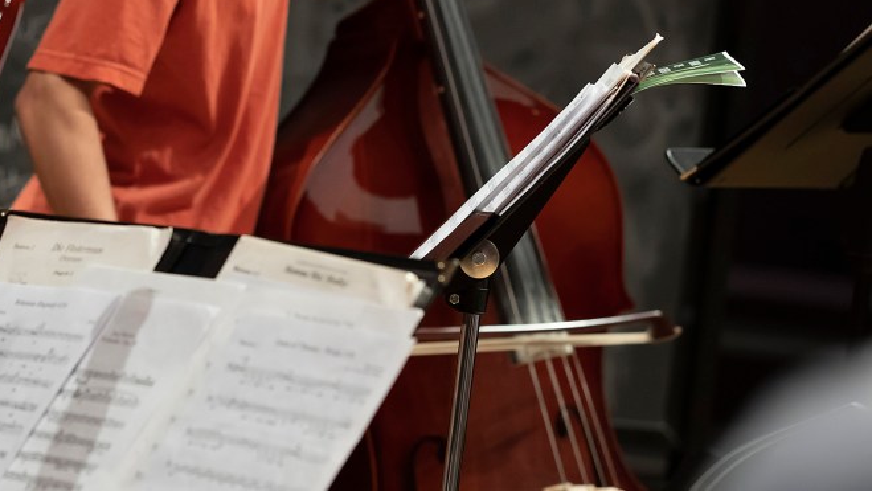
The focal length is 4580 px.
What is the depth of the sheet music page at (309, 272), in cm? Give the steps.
Opposite edges: (228, 255), (425, 289)
Real span: about 16.6 cm
Span in pixels = sqrt((425 - 228)^2 + (289 - 255)^2) = 200 px
Distance = focal length * real span / span in pixels = 4580 * 16.6 / 200 = 380.1 cm
